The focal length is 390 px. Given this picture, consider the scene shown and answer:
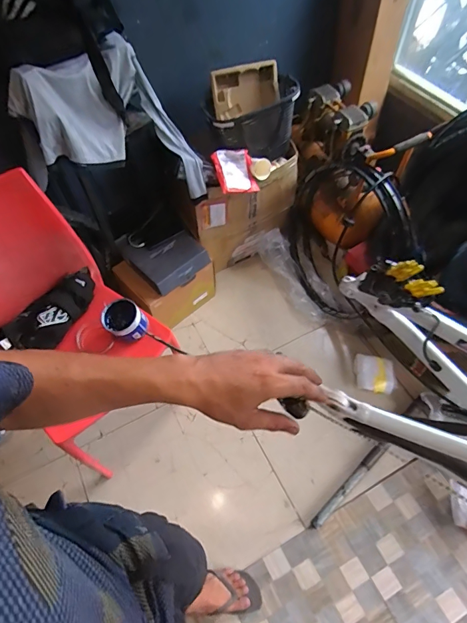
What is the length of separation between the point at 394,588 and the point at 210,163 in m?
1.460

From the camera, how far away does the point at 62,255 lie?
46.02 inches

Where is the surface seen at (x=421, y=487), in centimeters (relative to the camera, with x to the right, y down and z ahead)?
(62.0, 58.0, 128.5)

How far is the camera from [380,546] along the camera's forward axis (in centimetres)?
121.4

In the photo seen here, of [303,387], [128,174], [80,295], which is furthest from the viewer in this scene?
[128,174]

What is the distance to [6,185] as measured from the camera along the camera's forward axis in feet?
3.231

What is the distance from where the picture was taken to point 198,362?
0.416 meters

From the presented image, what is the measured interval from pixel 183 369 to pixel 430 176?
1349mm

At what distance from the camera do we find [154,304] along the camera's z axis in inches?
55.51

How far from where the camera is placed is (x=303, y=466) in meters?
1.330

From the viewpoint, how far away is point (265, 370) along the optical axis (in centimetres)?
40.6

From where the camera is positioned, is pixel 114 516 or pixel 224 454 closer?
pixel 114 516

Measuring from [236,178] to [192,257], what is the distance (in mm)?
324

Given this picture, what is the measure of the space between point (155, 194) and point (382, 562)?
1.521 metres

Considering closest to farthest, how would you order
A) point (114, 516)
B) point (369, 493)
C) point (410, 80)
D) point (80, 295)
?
point (114, 516) < point (80, 295) < point (369, 493) < point (410, 80)

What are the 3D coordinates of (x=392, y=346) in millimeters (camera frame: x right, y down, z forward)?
(625, 137, 1534)

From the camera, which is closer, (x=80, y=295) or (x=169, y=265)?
(x=80, y=295)

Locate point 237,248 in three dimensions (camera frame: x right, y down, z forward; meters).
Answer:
(0.016, -0.270, 1.676)

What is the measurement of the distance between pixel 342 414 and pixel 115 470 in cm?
110.3

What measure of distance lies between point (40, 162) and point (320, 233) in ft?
3.766

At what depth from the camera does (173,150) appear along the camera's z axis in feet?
4.185

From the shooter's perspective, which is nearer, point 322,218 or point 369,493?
point 369,493

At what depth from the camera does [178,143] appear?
1.280m
